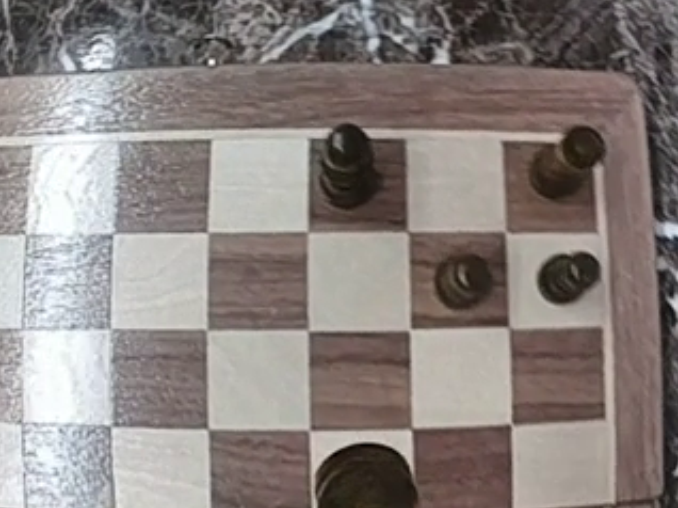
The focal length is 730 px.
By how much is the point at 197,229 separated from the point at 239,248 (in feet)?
0.05

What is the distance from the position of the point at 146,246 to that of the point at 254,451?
2.78 inches

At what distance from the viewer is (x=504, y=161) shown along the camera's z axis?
226 mm

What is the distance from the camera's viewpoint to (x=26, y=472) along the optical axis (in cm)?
21.1

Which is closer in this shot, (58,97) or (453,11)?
(58,97)

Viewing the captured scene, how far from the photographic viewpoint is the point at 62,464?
211 mm

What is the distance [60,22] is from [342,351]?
165mm

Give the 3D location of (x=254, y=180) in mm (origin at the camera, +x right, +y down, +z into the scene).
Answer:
(-26, -23, 225)

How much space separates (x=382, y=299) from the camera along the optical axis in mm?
220

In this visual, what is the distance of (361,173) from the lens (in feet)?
0.65

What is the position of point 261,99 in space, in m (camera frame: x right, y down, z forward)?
(-0.025, -0.049, 0.229)

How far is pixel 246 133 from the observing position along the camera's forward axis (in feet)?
0.74

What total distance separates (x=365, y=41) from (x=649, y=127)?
11.1 centimetres

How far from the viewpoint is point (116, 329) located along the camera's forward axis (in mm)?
218

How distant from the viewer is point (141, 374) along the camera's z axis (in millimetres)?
216

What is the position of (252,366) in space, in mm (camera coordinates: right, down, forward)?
(-26, 33, 217)

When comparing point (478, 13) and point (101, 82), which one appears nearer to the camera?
point (101, 82)

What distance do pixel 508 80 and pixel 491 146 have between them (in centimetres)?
2.4

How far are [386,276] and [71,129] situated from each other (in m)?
0.11

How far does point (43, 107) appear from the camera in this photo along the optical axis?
0.23 metres
